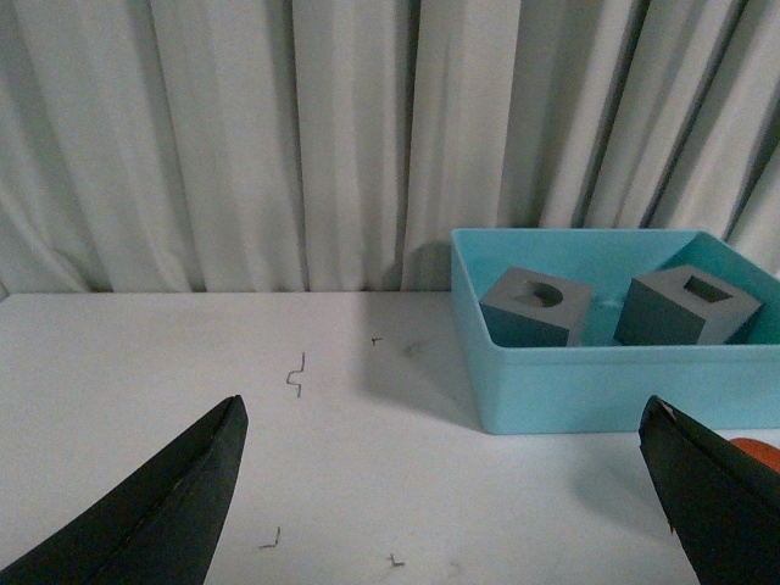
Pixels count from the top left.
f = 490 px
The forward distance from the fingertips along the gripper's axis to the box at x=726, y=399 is ten inches.
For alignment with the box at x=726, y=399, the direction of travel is right.
